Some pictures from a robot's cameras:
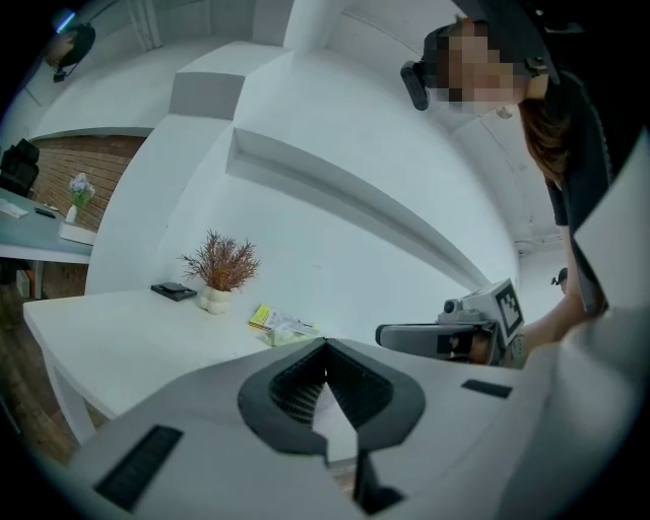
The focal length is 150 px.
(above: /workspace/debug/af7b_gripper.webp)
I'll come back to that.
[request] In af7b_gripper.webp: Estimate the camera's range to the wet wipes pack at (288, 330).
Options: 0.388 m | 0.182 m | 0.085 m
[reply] 0.388 m
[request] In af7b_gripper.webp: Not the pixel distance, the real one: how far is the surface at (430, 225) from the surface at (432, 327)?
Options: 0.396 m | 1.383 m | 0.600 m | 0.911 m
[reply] 0.911 m
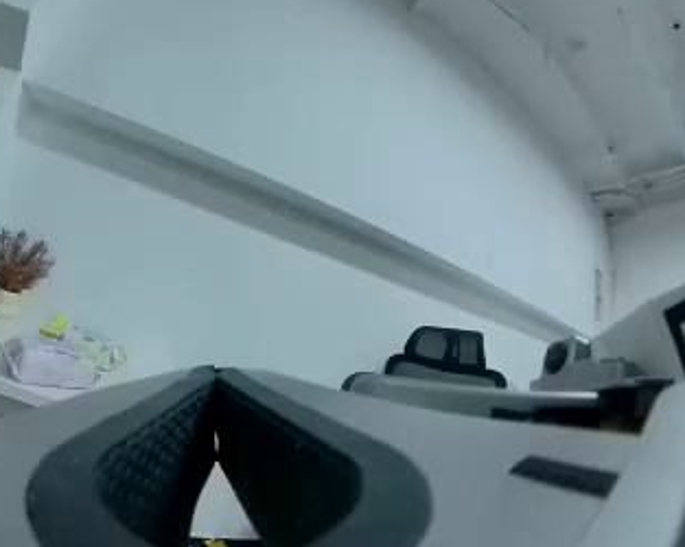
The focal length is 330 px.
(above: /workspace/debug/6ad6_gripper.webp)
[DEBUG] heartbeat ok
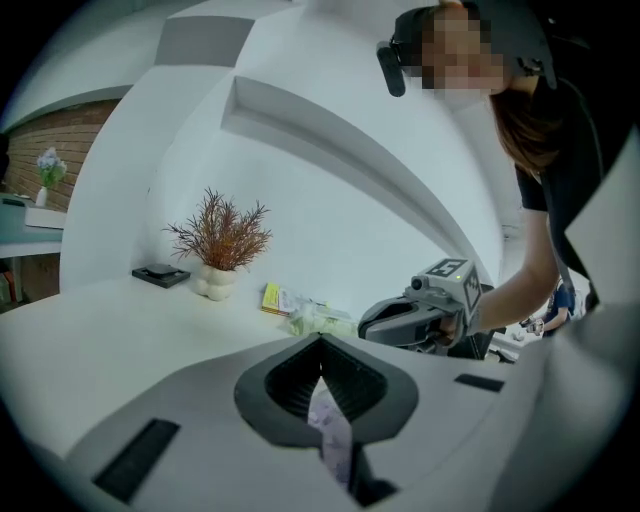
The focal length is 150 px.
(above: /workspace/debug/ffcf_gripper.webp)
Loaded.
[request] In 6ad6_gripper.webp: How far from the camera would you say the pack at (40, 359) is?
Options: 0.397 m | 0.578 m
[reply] 0.397 m
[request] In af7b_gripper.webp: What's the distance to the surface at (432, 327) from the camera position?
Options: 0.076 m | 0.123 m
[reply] 0.123 m
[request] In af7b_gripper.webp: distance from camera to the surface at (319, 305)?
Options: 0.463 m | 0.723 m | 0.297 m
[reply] 0.723 m
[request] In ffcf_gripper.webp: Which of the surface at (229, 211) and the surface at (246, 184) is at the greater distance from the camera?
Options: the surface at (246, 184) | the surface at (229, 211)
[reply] the surface at (246, 184)
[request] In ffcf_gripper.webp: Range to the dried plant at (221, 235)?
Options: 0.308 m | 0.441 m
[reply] 0.308 m
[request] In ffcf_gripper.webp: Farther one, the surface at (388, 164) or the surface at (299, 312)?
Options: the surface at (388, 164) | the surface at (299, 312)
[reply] the surface at (388, 164)
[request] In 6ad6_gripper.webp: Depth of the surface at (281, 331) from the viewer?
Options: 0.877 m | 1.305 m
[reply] 1.305 m
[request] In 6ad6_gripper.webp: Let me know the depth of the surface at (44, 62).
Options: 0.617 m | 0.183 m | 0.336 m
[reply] 0.617 m
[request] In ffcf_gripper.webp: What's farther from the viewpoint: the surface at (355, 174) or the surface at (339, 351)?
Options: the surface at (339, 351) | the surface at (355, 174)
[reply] the surface at (355, 174)
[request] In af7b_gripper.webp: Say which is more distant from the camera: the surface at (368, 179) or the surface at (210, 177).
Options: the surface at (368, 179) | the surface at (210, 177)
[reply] the surface at (368, 179)
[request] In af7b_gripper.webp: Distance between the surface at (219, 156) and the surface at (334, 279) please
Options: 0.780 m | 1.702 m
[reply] 0.780 m
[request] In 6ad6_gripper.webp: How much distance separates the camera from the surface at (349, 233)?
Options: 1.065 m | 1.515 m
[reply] 1.515 m
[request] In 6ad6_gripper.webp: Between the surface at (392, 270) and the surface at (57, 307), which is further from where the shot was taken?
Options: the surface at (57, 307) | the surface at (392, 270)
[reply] the surface at (392, 270)
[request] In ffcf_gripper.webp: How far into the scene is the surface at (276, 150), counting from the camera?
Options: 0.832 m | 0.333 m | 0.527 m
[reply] 0.527 m
